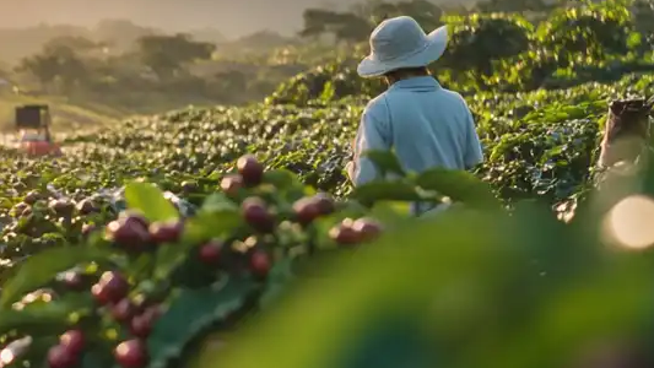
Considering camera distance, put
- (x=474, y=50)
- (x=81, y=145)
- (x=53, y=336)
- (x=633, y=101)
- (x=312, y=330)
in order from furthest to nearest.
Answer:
(x=474, y=50) > (x=81, y=145) > (x=633, y=101) > (x=53, y=336) > (x=312, y=330)

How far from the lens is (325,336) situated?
2.72 ft

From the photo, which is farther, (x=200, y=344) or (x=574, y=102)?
(x=574, y=102)

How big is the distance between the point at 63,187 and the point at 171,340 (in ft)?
14.5

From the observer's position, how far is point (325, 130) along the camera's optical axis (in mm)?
10724

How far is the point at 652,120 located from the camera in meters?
6.22

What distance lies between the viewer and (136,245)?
89.3 inches

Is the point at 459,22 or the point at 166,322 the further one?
the point at 459,22

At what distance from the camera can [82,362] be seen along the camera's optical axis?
219 centimetres

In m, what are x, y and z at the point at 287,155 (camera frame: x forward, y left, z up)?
(7.74, 0.25, 0.18)

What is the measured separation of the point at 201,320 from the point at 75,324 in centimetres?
46

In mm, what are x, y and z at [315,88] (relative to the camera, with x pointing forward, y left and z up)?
(33549, 313, 2597)

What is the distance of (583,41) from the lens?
52.7 ft

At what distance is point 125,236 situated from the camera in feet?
7.38

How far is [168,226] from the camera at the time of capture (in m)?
2.22

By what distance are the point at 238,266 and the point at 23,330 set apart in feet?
1.93

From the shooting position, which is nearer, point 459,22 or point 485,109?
point 485,109

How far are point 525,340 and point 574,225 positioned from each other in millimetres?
143

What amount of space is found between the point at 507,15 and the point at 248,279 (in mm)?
24074

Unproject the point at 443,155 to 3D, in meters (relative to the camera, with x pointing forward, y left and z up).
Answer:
(5.27, -0.49, 0.12)

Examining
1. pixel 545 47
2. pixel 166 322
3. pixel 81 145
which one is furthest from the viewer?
pixel 81 145

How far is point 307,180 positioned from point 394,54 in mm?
1603

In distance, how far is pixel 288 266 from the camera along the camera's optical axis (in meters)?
2.02
